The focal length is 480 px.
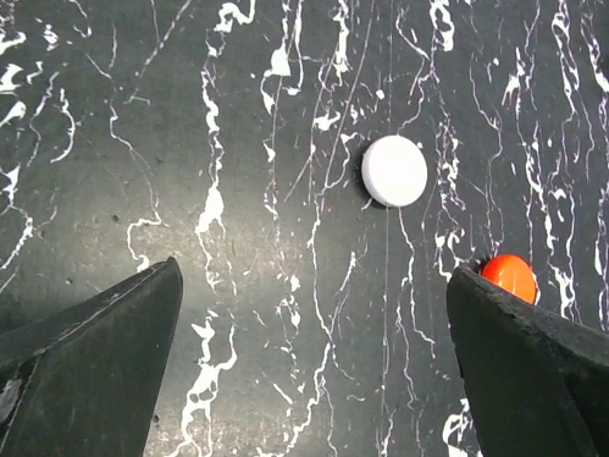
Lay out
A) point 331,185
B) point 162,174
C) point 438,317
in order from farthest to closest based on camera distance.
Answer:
1. point 438,317
2. point 331,185
3. point 162,174

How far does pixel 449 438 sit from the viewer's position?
1.120 ft

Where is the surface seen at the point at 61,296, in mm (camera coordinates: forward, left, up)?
(244, 122, -34)

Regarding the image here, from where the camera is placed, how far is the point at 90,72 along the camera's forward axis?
261mm

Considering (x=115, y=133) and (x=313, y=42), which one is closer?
(x=115, y=133)

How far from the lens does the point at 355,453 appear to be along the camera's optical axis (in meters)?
0.31

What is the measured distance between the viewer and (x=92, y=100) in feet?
0.85

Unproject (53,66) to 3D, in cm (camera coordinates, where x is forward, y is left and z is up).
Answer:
(25.3, 13.3, 8.6)

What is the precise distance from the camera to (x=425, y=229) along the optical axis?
0.35m

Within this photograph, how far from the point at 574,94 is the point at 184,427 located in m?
0.45

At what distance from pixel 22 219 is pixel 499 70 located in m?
0.38

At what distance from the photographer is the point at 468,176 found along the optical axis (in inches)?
14.88

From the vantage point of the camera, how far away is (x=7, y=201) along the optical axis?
0.24 metres

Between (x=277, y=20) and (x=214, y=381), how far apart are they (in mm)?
232

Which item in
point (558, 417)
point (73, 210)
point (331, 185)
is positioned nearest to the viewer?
point (558, 417)

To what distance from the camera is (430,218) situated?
1.168ft

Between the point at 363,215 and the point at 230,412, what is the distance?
150mm

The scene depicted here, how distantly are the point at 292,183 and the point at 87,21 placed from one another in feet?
0.49

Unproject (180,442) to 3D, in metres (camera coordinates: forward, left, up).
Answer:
(0.261, 0.067, -0.116)

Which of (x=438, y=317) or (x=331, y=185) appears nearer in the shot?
(x=331, y=185)

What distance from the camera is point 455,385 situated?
0.35m

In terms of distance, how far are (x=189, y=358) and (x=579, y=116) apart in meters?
0.42

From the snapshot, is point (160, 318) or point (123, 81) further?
point (123, 81)
